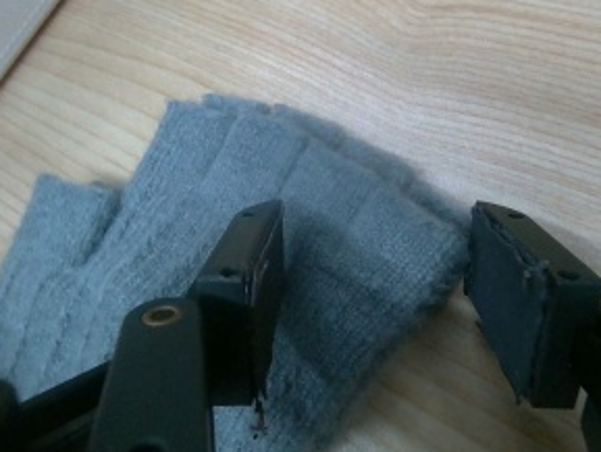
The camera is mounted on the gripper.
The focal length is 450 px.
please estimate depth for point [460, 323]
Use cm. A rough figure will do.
10 cm
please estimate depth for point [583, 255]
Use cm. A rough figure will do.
10 cm
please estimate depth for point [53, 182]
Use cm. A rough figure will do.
14 cm
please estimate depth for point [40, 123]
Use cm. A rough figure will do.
18 cm
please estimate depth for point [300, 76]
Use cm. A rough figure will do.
14 cm
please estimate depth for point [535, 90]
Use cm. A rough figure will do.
12 cm
